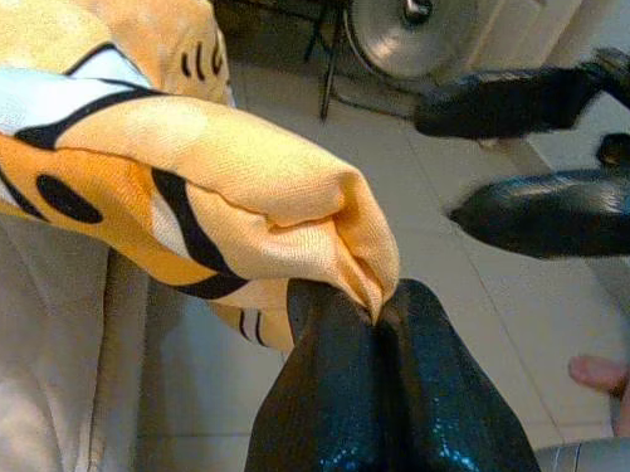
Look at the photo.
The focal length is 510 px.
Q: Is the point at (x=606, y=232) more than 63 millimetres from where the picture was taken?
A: yes
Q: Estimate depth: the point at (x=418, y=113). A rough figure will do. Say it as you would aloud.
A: two hundred three millimetres
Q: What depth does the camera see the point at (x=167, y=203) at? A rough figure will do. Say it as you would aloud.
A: eighty-eight millimetres
